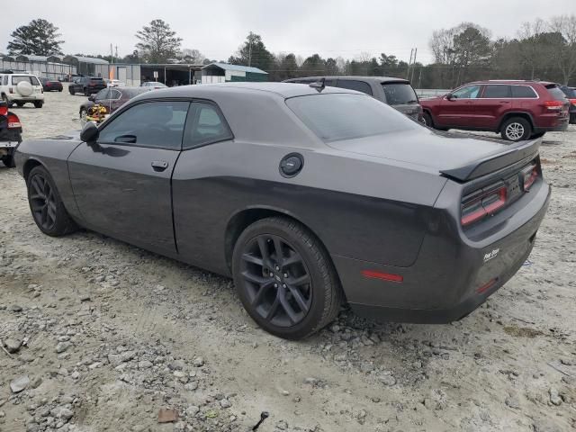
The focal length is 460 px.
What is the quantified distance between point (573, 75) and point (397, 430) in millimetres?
48127

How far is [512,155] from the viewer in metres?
2.56

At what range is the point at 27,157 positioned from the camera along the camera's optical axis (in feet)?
15.2

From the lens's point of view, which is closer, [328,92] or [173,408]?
[173,408]

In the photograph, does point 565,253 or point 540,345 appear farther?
point 565,253

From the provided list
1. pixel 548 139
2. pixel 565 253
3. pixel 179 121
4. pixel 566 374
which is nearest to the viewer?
pixel 566 374

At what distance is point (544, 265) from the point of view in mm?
4070

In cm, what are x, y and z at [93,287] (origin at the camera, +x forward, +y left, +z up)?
(356, 151, -55)

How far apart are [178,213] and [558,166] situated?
29.2 feet

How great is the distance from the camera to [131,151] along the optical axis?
3592mm

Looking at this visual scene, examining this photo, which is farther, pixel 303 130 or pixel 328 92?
pixel 328 92

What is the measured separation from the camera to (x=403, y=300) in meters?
2.35

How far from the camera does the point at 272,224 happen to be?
8.88 feet

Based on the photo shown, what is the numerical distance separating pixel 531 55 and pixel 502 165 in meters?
46.2

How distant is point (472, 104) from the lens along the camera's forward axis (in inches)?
512

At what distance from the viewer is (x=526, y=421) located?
2.20m

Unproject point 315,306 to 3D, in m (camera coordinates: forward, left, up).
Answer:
(2.62, -0.16, -0.52)

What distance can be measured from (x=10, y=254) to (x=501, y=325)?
4151 mm

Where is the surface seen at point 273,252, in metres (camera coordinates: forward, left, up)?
(2.83, 0.09, -0.22)

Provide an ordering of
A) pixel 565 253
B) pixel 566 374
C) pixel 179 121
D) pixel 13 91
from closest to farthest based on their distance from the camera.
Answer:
pixel 566 374 → pixel 179 121 → pixel 565 253 → pixel 13 91

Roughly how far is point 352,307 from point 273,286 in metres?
0.56

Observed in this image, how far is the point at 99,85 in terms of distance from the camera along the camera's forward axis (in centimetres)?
3838

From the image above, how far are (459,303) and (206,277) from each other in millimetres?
2121
